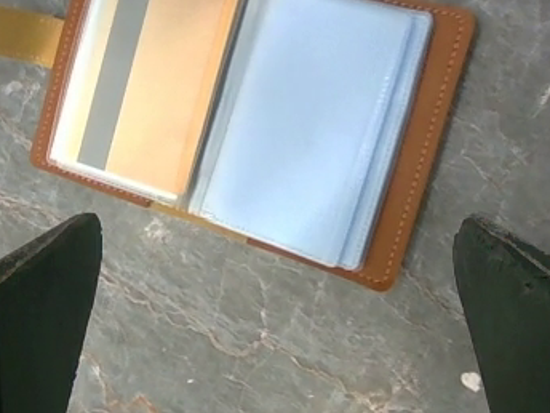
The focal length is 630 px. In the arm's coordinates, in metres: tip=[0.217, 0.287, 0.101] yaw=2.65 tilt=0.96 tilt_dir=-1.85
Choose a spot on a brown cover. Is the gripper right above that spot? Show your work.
Brown cover: pixel (451, 21)
Spot straight below the gripper: (339, 213)
Error right in the picture ≈ 0.041 m
Error up in the picture ≈ 0.067 m
Picture right, in the arm's axes = (cos(yaw), sin(yaw)) = (cos(2.65), sin(2.65)) = (-0.882, 0.472)
Picture up, in the arm's axes = (-sin(yaw), cos(yaw)) = (-0.472, -0.882)
Move = error right * picture right + error up * picture up = 0.041 * (-0.882, 0.472) + 0.067 * (-0.472, -0.882) = (-0.068, -0.040) m
Target = tip + move = (0.217, 0.287) + (-0.068, -0.040) = (0.149, 0.247) m
Length of the move = sqrt((-0.068)^2 + (-0.040)^2) = 0.079 m
Lined up (within 0.02 m)? 0.079 >= 0.02, so no
